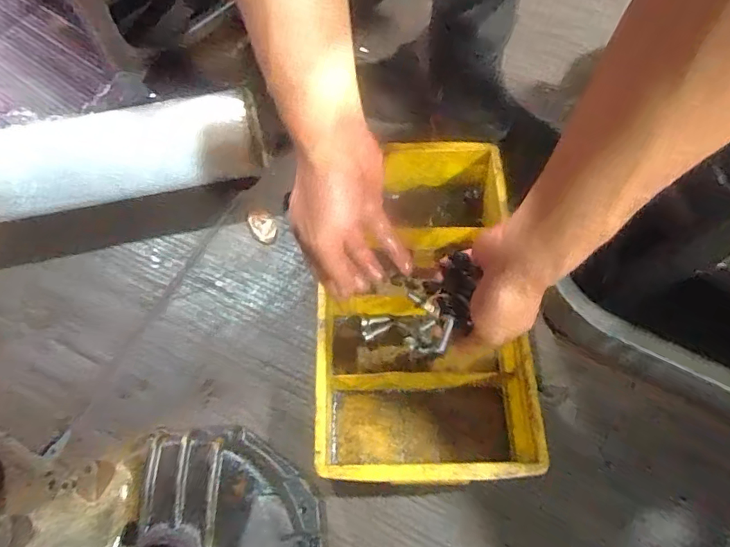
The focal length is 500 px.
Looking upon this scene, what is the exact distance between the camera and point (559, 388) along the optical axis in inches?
21.58

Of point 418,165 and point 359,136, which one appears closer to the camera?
point 359,136

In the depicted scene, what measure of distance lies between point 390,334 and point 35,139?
0.488 m

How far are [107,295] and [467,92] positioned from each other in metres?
0.502

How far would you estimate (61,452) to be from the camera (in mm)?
530

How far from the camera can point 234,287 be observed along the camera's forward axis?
0.604 m

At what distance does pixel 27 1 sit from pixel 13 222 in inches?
16.63

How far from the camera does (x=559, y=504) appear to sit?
503 millimetres

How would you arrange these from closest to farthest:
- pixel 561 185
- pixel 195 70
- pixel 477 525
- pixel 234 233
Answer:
pixel 561 185 < pixel 477 525 < pixel 234 233 < pixel 195 70

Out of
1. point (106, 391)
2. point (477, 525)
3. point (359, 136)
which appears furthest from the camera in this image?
point (106, 391)

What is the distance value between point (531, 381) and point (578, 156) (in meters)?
0.243

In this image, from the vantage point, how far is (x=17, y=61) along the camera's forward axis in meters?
0.759

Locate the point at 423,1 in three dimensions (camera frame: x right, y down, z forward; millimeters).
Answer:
(94, -437, 805)

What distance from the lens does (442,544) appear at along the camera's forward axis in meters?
0.485

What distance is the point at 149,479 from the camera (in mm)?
443

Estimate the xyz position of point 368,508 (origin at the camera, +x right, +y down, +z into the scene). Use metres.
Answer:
(0.003, 0.236, 0.503)

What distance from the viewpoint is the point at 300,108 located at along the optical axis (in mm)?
325

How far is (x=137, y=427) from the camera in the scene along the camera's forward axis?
1.771 ft

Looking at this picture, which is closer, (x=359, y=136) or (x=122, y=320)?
(x=359, y=136)

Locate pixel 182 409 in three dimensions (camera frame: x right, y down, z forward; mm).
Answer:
(-198, 147, 544)

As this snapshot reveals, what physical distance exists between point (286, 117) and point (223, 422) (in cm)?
34.6

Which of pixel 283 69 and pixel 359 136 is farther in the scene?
pixel 359 136

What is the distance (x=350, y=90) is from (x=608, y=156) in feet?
0.563
